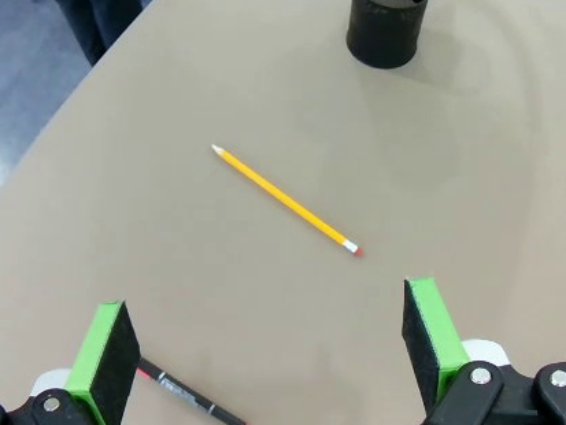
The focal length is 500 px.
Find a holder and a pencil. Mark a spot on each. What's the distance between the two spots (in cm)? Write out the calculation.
Holder: pixel (389, 8), depth ≈ 45.1 cm
Pencil: pixel (285, 200), depth ≈ 47.4 cm
Gap across the image ≈ 21.0 cm
Depth gap = 47.4 - 45.1 = 2.3 cm
Distance = √(gap across the image² + depth gap²) = √(21.0² + 2.3²) = 21.1 cm
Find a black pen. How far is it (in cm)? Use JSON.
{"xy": [193, 399], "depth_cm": 39.5}
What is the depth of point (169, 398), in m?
0.41
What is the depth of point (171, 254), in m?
0.47
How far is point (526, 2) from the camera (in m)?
0.57
